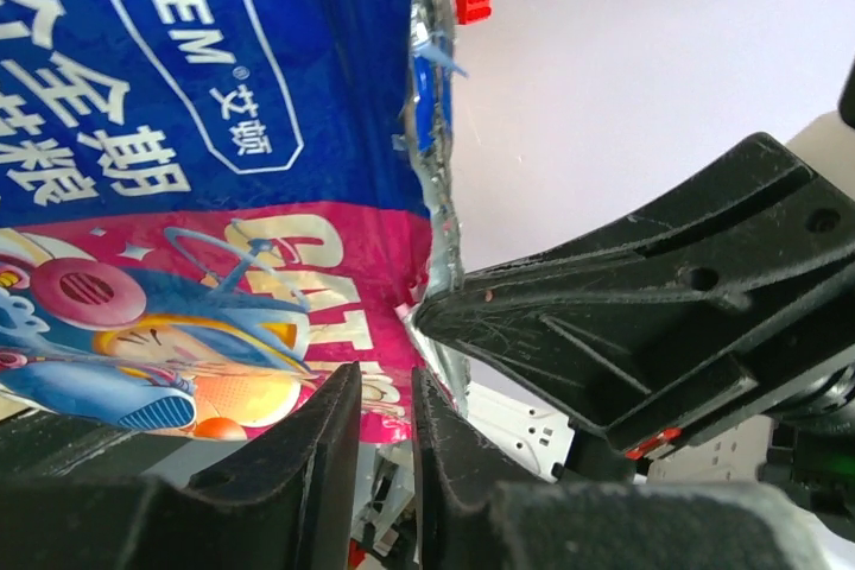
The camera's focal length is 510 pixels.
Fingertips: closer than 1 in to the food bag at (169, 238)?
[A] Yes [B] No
B

